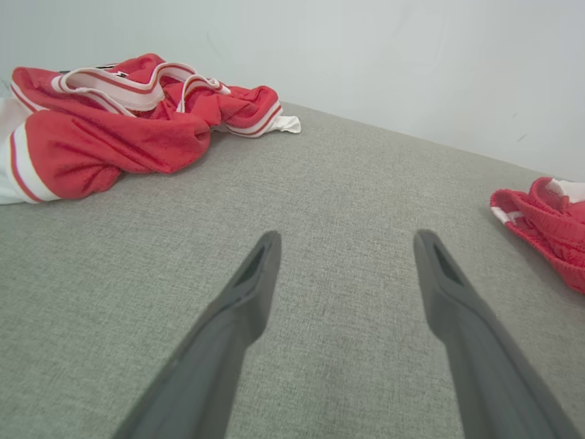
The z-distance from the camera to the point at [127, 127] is twenty-five centimetres.
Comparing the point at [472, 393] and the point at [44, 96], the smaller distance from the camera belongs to the point at [472, 393].
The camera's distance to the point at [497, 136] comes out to fifty-six centimetres.
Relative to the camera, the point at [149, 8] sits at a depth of sixty-one centimetres.
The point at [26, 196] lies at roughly twenty-three centimetres from the camera.
